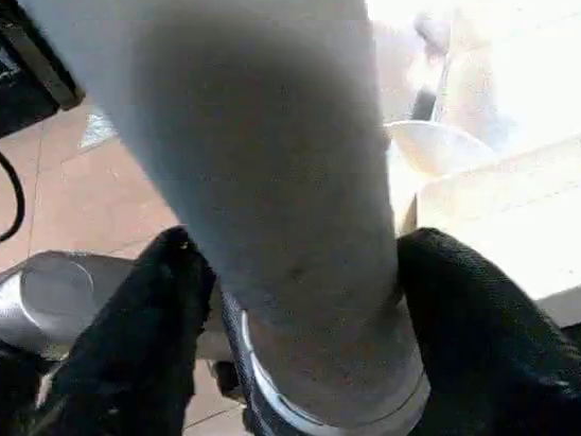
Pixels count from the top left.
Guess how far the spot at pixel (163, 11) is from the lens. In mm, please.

Around 46 mm

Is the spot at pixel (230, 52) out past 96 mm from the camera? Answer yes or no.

No

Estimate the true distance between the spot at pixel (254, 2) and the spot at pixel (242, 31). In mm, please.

Around 3 mm

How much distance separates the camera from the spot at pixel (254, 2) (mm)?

Around 46 mm

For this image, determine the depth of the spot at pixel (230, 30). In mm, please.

Around 47 mm

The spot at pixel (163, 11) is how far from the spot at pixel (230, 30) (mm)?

Around 8 mm

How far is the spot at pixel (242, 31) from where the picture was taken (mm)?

Around 48 mm

